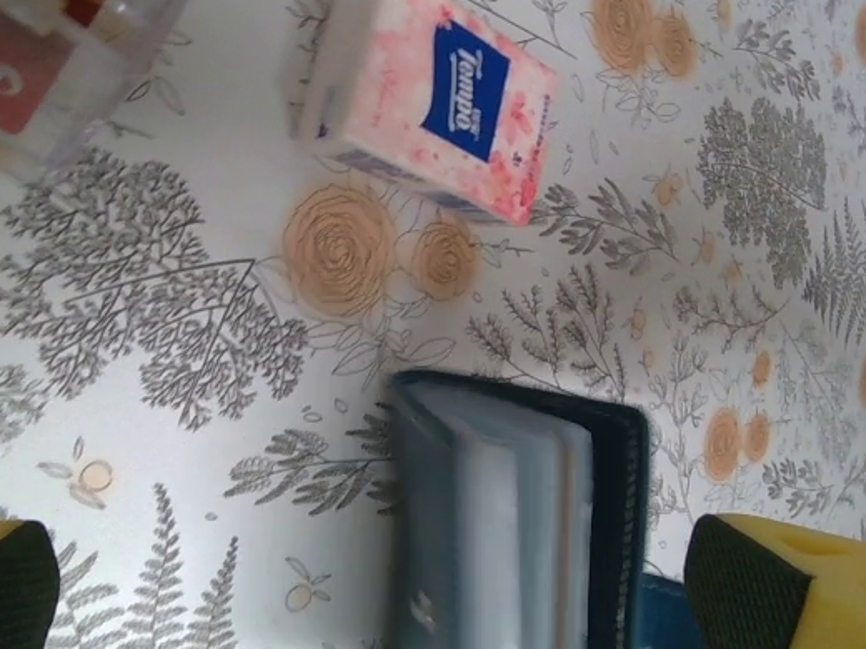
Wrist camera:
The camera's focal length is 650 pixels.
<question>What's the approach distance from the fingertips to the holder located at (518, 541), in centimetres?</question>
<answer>Around 4.1 cm.</answer>
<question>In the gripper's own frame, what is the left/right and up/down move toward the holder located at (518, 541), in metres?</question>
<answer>Right 0.035 m; down 0.041 m.</answer>
